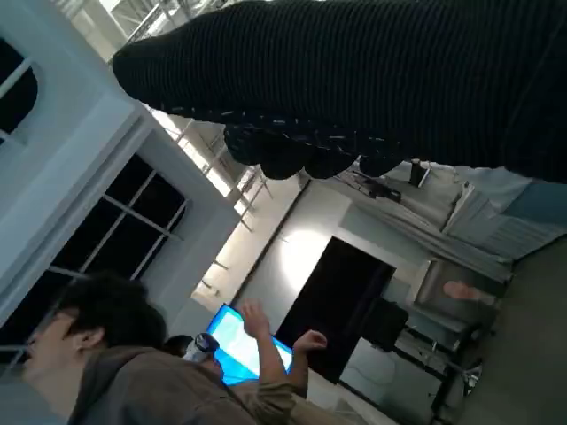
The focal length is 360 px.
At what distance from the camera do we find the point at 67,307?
63.8 cm

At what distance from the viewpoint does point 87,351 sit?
0.60 metres

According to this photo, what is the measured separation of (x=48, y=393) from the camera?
23.08 inches

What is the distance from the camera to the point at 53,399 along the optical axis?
22.93 inches

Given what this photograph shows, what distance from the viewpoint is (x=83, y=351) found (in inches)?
23.54

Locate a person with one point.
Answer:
[134, 371]

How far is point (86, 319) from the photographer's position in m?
0.62

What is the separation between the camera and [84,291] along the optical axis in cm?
65.9

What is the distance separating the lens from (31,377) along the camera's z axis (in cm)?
59.7
